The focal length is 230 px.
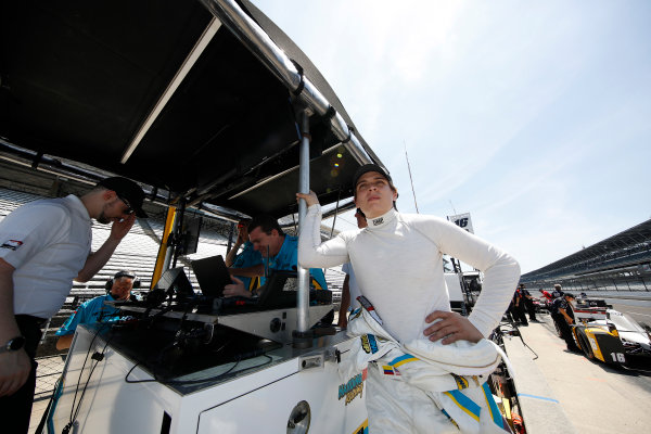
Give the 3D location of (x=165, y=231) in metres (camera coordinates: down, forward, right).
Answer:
(0.19, 2.98, -2.05)

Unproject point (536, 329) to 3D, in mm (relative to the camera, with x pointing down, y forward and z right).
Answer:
(4805, 9930, 9030)

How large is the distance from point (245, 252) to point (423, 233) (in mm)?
2314

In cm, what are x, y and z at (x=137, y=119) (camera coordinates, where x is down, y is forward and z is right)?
(-76, 182, -148)

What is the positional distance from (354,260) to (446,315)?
1.66 ft

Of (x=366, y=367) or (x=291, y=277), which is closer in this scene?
(x=366, y=367)

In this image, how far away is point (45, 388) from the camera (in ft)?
11.0

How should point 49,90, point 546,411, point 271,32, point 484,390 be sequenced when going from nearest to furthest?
point 484,390 < point 271,32 < point 49,90 < point 546,411

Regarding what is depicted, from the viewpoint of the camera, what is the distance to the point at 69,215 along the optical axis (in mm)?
1334

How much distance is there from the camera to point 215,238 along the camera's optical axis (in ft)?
43.7

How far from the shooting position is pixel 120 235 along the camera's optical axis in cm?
186

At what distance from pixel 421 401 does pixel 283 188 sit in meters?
2.31

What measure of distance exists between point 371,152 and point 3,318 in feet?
7.69

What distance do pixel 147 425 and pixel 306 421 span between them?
24.3 inches

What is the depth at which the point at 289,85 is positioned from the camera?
1.31 meters

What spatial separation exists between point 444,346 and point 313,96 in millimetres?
1453

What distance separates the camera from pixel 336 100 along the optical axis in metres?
1.75

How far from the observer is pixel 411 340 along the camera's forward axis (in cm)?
103

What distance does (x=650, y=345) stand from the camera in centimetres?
465

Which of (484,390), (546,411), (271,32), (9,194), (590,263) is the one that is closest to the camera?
(484,390)

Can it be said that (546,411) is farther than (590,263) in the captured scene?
No

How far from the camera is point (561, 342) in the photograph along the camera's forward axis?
7.75 meters

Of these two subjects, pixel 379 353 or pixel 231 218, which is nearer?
pixel 379 353
